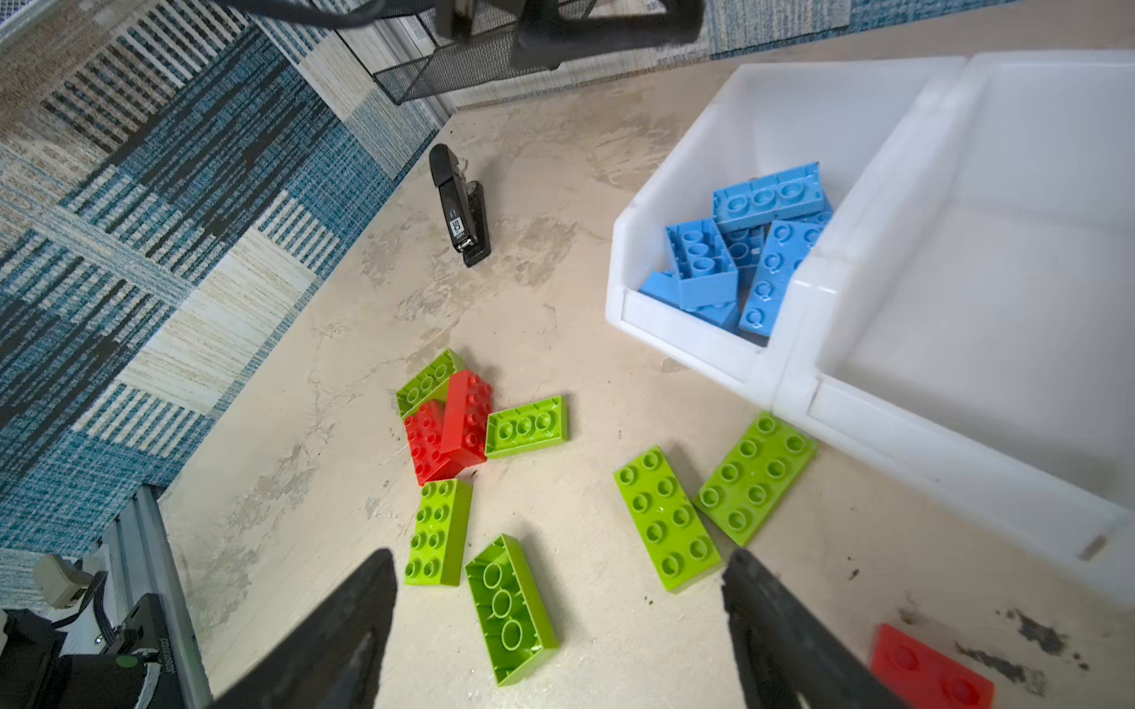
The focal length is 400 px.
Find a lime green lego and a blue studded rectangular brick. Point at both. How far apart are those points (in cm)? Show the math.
Lime green lego: pixel (518, 631), depth: about 22.3 cm
Blue studded rectangular brick: pixel (699, 257), depth: about 24.0 cm
Difference in the image plane: about 22.7 cm
Depth difference = 24.0 - 22.3 = 1.7 cm
Distance = sqrt(difference in the image plane^2 + depth difference^2) = sqrt(22.7^2 + 1.7^2) = 22.8 cm
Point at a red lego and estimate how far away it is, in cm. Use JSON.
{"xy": [931, 683], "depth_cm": 14.4}
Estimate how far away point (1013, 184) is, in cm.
20.9
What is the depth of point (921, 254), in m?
0.229
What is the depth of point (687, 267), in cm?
24.9
